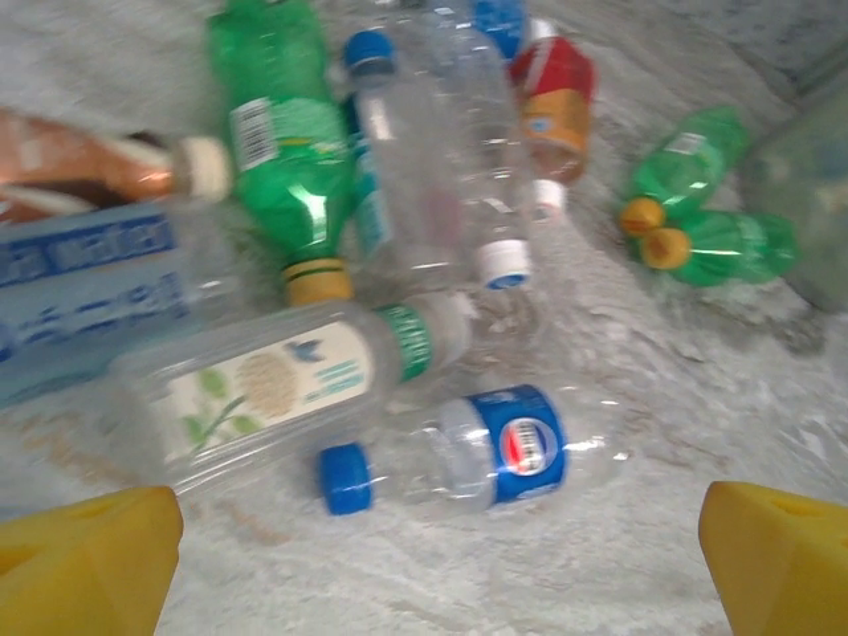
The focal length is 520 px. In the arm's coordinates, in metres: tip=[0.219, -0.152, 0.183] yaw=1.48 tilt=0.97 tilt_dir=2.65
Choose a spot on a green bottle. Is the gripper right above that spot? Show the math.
Green bottle: pixel (285, 133)
Where the gripper would land: (253, 533)
Gap right in the image ≈ -0.020 m (measured parallel to the ground, though from here the point appears right of the landing spot)
Gap up in the image ≈ 0.168 m
Image right, in the arm's axes = (cos(yaw), sin(yaw)) = (cos(1.48), sin(1.48)) = (0.091, 0.996)
Image up, in the arm's axes = (-sin(yaw), cos(yaw)) = (-0.996, 0.091)
Move = gap right × image right + gap up × image up = -0.020 × (0.091, 0.996) + 0.168 × (-0.996, 0.091) = (-0.169, -0.005) m
Goal = tip + move = (0.219, -0.152) + (-0.169, -0.005) = (0.050, -0.157) m
Length of the move = √((-0.169)² + (-0.005)²) = 0.169 m
Lined up (within 0.02 m)? 0.169 ≥ 0.02, so no
